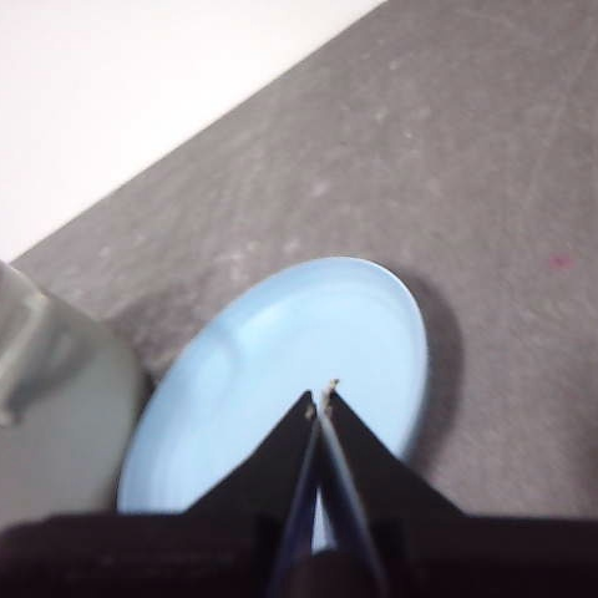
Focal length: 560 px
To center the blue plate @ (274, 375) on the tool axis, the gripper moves 28 mm left and 99 mm down.
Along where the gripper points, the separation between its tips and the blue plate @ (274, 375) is 192 mm.
